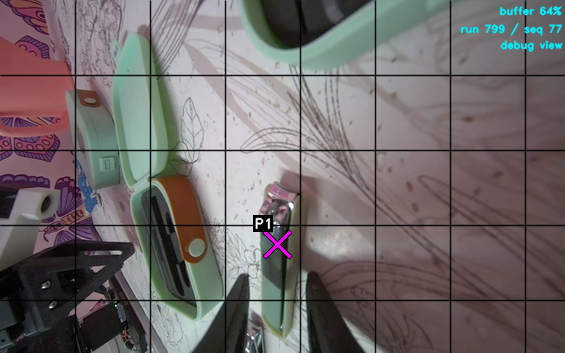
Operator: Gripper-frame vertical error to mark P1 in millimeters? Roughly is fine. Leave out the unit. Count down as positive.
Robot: -22
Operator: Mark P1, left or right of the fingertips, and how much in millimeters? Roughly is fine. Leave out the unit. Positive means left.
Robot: 1
